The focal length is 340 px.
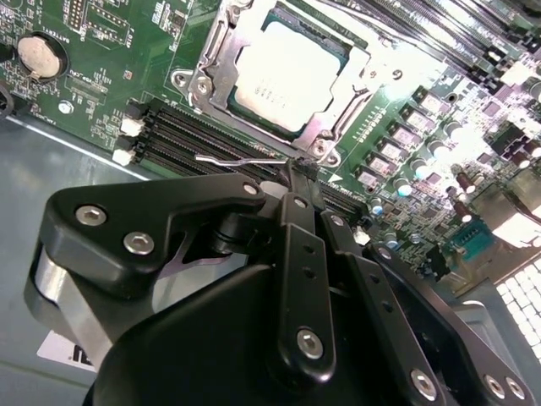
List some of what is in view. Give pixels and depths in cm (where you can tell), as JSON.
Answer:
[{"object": "thin silver windowed cover plate", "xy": [351, 85], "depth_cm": 16.2}, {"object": "green motherboard", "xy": [111, 51], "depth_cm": 16.7}, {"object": "thin silver wire locking lever", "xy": [260, 161]}, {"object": "small silver-topped square cpu", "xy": [286, 76], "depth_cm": 16.0}]

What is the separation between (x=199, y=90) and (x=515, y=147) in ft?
0.541

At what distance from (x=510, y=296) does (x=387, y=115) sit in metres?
0.123

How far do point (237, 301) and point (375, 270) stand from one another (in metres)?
0.046

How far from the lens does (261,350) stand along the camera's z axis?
0.067m

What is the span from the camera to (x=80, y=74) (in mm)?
175

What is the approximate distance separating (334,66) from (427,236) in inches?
5.28

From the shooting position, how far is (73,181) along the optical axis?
0.178m

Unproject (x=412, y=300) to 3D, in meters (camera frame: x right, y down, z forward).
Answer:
(0.044, 0.031, 0.104)

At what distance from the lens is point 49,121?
0.193 meters

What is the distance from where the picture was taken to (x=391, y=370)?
6.7 centimetres

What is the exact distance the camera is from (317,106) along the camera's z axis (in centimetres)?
16.9

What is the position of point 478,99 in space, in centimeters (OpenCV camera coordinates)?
(10.6, -5.2, 16.8)

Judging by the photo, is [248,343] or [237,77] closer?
[248,343]

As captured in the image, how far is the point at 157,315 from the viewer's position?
6.6 cm

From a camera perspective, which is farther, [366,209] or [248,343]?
[366,209]

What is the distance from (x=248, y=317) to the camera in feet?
0.239

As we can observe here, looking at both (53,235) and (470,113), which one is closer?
(53,235)
